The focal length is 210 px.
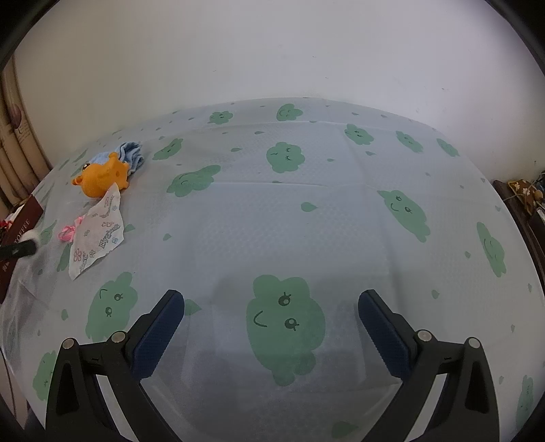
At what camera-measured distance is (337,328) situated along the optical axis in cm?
10.2

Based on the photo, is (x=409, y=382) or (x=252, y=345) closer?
(x=409, y=382)

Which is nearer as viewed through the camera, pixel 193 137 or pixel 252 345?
pixel 252 345

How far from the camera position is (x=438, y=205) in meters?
0.160

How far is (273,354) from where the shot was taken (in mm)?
96

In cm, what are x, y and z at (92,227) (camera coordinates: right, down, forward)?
(-18.7, -0.5, 16.0)

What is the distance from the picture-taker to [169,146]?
11.03 inches

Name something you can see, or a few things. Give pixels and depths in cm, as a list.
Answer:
- bare white wall [272, 51]: 29.5 cm

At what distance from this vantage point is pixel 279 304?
115 mm

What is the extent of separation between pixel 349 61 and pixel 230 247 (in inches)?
15.75

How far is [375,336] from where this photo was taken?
0.268 feet

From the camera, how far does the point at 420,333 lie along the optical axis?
0.199 feet

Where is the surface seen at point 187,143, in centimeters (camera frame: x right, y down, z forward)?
(-12.6, -13.2, 27.6)

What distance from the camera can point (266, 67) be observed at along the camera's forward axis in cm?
32.4

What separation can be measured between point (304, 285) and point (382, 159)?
18.4 cm

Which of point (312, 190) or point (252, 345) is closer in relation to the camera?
point (252, 345)

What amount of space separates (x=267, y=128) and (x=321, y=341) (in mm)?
273

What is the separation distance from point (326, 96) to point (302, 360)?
1.419 ft
